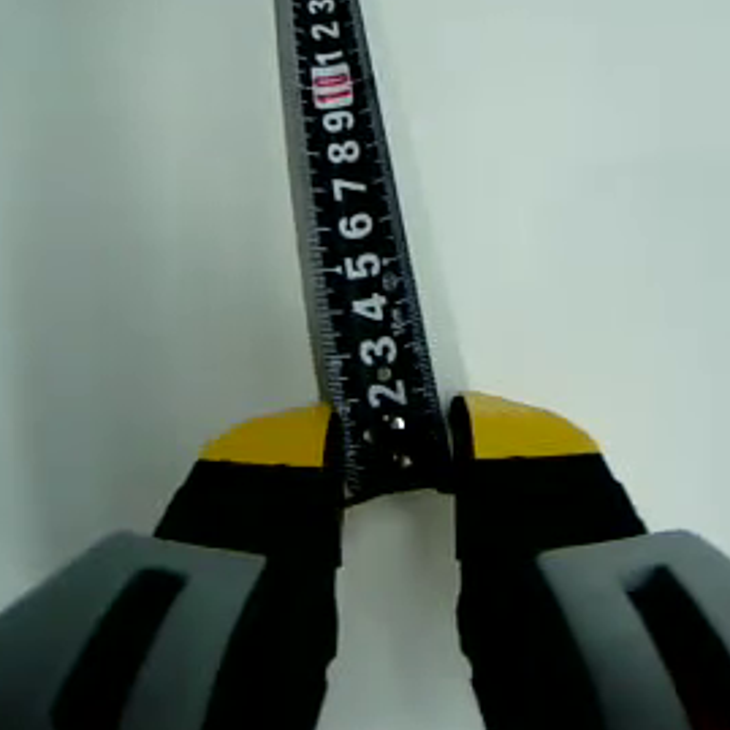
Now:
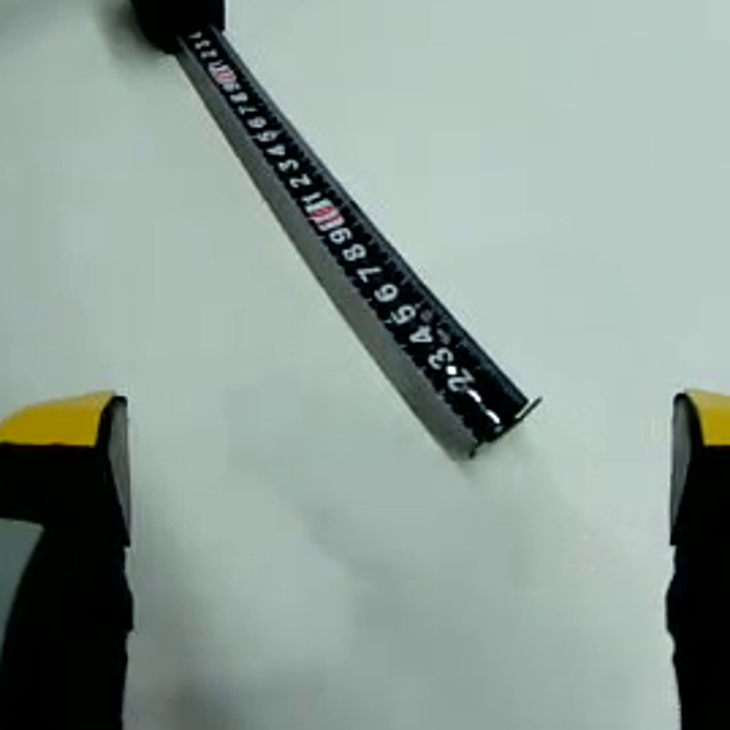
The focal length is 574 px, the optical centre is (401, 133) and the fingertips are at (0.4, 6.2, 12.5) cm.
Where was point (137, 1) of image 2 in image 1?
out of view
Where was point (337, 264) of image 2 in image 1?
[310, 164]
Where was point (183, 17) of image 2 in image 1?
out of view
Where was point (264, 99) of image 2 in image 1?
out of view
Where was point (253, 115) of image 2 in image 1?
out of view
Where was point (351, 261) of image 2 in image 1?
[332, 164]
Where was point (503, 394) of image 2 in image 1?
[422, 411]
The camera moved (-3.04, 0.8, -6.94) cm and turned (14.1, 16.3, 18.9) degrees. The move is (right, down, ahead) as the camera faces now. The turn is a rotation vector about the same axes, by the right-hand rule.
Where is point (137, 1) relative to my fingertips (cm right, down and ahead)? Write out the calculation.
Same point in image 1: out of view, so can't triangulate
Estimated depth ≈ 29.2 cm
Right of the camera ≈ -14.8 cm
Down from the camera ≈ -7.4 cm
From the fingertips = (right, down, depth) - fingertips = (-14.8, -7.4, 29.2) - (0.4, 6.2, 12.5) = (-15.2, -13.6, 16.7) cm
Between the fingers? no
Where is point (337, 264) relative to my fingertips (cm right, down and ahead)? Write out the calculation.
Same point in image 1: (310, 164)
Lens distortion: small
With the camera's turn undone = (310, 164) rotated by (-14.1, -16.3, -18.9) degrees = (165, 381)
Shift in x = 165 - 337 = -172 px
Pixels from centre = 165 - 401 = -236 px
Depth = (focal length * move right - pixels from centre * move ahead) / shift = (574 * (-3.04) - (-236) * (-6.94)) / (-172) = (-1744.96 - 1637.84) / (-172) = -3382.8 / (-172) = 19.7 cm
Right of the camera = (x - centre x) * depth / focal length = (337 - 401) * 19.7 / 574 = -2.2 cm
Down from the camera = (y - centre y) * depth / focal length = (264 - 133) * 19.7 / 574 = 4.5 cm
From the fingertips = (right, down, depth) - fingertips = (-2.2, 4.5, 19.7) - (0.4, 6.2, 12.5) = (-2.6, -1.7, 7.2) cm
Between the fingers? no
